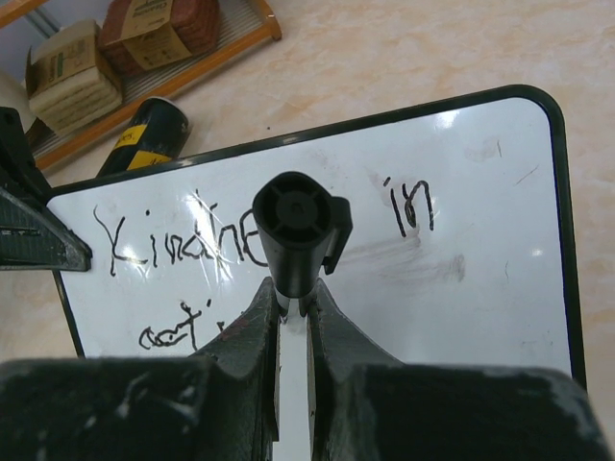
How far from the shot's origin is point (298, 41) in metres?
0.478

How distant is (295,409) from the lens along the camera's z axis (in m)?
0.219

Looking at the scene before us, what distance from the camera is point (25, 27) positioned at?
72.7cm

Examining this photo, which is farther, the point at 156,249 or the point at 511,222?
the point at 156,249

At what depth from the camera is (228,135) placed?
43.5 centimetres

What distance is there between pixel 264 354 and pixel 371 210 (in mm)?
121

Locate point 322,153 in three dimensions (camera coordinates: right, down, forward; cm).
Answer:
(0.8, -4.1, 19.0)

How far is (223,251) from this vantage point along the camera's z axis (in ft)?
0.698

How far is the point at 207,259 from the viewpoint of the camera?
21.6 cm

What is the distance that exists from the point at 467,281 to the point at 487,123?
0.246ft

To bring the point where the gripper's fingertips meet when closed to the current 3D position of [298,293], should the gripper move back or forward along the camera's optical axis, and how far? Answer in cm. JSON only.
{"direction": "back", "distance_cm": 4.7}

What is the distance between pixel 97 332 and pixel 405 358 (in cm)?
19.6

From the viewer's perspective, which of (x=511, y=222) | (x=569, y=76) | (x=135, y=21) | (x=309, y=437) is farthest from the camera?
(x=135, y=21)

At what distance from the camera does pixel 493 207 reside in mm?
175

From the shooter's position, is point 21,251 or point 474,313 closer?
point 474,313

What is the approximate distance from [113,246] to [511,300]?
0.736 ft

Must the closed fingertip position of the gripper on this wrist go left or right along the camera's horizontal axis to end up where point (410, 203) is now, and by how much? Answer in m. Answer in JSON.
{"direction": "right", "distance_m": 0.054}

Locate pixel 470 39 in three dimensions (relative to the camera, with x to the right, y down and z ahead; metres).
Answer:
(0.171, -0.204, 0.392)

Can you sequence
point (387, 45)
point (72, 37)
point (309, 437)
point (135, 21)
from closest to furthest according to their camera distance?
point (309, 437) → point (387, 45) → point (135, 21) → point (72, 37)

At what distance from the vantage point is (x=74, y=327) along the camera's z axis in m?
0.250

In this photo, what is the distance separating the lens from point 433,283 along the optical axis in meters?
0.187

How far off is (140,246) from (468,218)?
0.602 feet

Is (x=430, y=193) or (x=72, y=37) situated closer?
(x=430, y=193)

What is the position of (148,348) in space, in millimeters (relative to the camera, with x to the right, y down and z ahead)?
(-101, 73, 239)

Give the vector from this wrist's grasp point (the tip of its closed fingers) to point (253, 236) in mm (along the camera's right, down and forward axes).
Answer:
(-26, -18, 58)

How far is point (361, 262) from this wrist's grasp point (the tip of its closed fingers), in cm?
5.6

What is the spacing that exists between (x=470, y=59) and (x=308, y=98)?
0.172 meters
